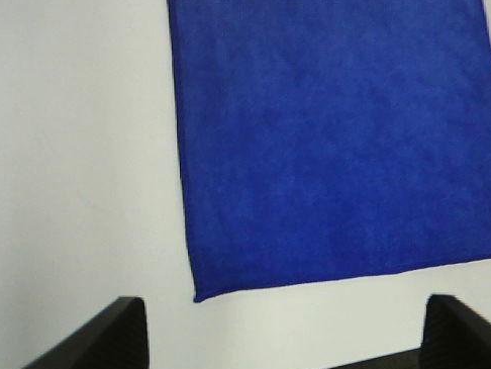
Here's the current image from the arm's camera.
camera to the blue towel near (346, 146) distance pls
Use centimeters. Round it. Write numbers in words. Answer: Thirty-nine centimetres
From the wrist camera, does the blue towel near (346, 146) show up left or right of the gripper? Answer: Right
